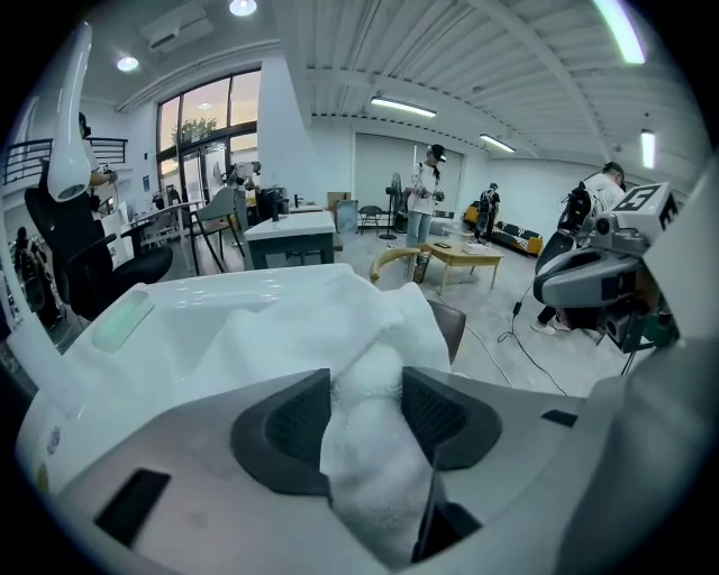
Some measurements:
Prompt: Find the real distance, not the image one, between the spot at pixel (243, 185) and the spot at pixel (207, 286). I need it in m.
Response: 3.43 meters

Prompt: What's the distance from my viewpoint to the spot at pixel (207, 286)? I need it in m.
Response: 0.22 meters

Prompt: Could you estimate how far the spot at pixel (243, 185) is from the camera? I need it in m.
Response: 2.41 meters

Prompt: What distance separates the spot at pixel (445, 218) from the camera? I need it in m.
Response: 5.06 meters

